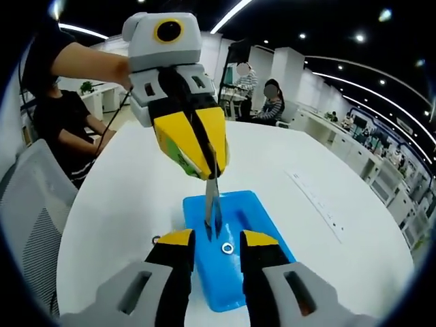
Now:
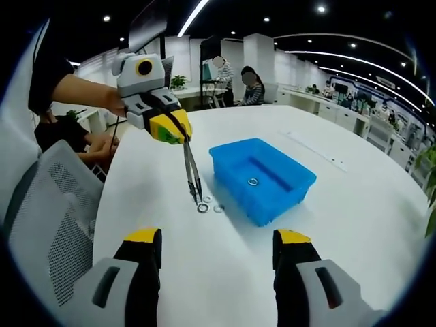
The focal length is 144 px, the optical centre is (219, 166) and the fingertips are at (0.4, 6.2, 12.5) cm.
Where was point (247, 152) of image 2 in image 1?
[236, 205]
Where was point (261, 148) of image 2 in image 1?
[251, 205]
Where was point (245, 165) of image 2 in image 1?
[229, 220]
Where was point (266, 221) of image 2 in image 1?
[223, 307]
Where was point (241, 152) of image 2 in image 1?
[229, 204]
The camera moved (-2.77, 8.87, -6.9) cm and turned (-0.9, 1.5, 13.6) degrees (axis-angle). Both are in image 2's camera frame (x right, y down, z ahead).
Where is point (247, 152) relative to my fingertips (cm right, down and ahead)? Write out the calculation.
In image 1: (236, 205)
Lens distortion: small
Without the rotation = (236, 205) rotated by (0.9, -1.5, -13.6) degrees = (241, 198)
Parallax in y = 198 - 152 = 46 px
Pixels from centre = 198 - 166 = 32 px
Depth = (focal length * move down - pixels from centre * move ahead) / parallax = (144 * 8.87 - 32 * (-6.9)) / 46 = (1277.28 - (-220.8)) / 46 = 1498.08 / 46 = 32.6 cm
Right of the camera: about 6.6 cm
Down from the camera: about -3.1 cm
From the fingertips = (right, down, depth) - fingertips = (6.6, -3.1, 32.6) - (0.4, 6.2, 12.5) = (6.2, -9.3, 20.1) cm
Would the fingertips close on that exact spot? no
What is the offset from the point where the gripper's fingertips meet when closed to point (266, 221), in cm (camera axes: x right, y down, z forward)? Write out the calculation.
In image 1: (223, 307)
Lens distortion: too large to triangulate
Depth by eye: about 17.9 cm
Right of the camera: about 6.5 cm
Down from the camera: about 7.6 cm
From the fingertips = (right, down, depth) - fingertips = (6.5, 7.6, 17.9) - (0.4, 6.2, 12.5) = (6.1, 1.4, 5.4) cm
Would the fingertips close on that exact spot? no
